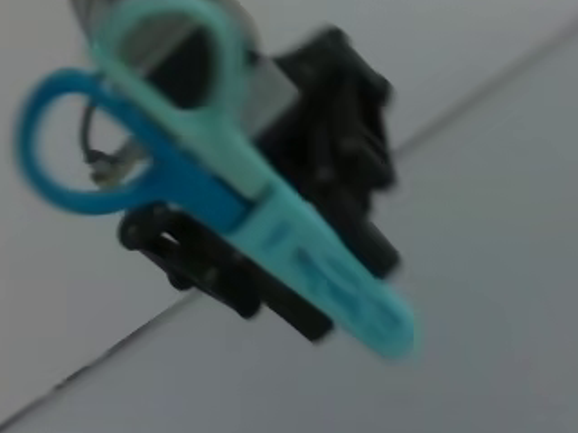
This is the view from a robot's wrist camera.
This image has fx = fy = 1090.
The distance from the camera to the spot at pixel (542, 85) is 95.6 cm.
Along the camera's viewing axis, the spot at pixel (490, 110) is 95.9 cm out.
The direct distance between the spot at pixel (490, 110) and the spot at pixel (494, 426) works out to 35.0 cm.
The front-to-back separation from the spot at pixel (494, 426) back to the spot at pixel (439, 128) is 26.1 cm.
